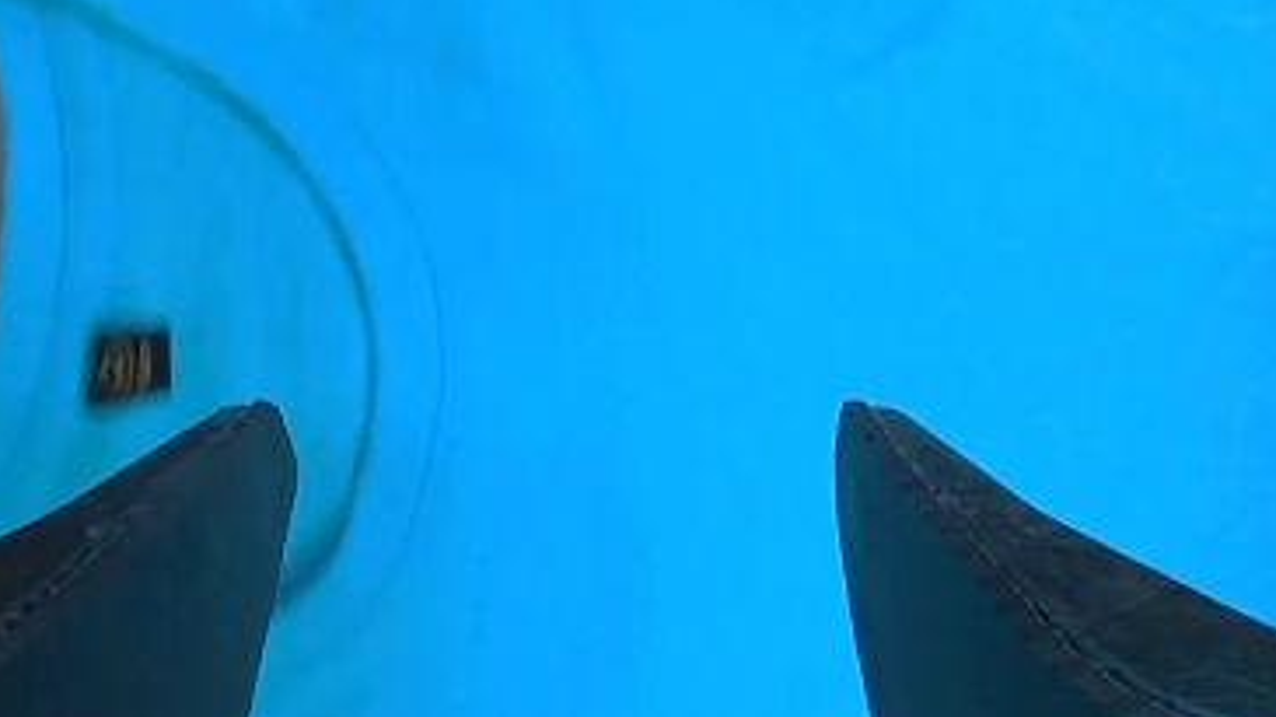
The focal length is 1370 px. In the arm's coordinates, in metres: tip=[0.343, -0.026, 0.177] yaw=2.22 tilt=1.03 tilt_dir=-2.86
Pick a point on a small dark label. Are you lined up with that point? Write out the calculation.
Small dark label: pixel (127, 368)
Where the gripper would land if lowered vertically: (191, 388)
Gap right in the picture ≈ -0.014 m
Gap up in the picture ≈ 0.005 m
Picture right, in the arm's axes = (cos(yaw), sin(yaw)) = (cos(2.22), sin(2.22)) = (-0.605, 0.797)
Picture up, in the arm's axes = (-sin(yaw), cos(yaw)) = (-0.797, -0.605)
Move = gap right · picture right + gap up · picture up = -0.014 · (-0.605, 0.797) + 0.005 · (-0.797, -0.605) = (0.004, -0.014) m
Goal = tip + move = (0.343, -0.026) + (0.004, -0.014) = (0.347, -0.040) m
Distance to move = √(0.004² + (-0.014)²) = 0.015 m
Lined up (within 0.02 m)? 0.015 < 0.02, so yes
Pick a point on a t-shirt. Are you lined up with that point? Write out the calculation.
T-shirt: pixel (554, 96)
Where the gripper would land if lowered vertically: (191, 388)
Gap right in the picture ≈ 0.085 m
Gap up in the picture ≈ 0.069 m
Picture right, in the arm's axes = (cos(yaw), sin(yaw)) = (cos(2.22), sin(2.22)) = (-0.605, 0.797)
Picture up, in the arm's axes = (-sin(yaw), cos(yaw)) = (-0.797, -0.605)
Move = gap right · picture right + gap up · picture up = 0.085 · (-0.605, 0.797) + 0.069 · (-0.797, -0.605) = (-0.106, 0.026) m
Goal = tip + move = (0.343, -0.026) + (-0.106, 0.026) = (0.237, 0.000) m
Distance to move = √((-0.106)² + 0.026²) = 0.109 m
Lined up (within 0.02 m)? 0.109 ≥ 0.02, so no
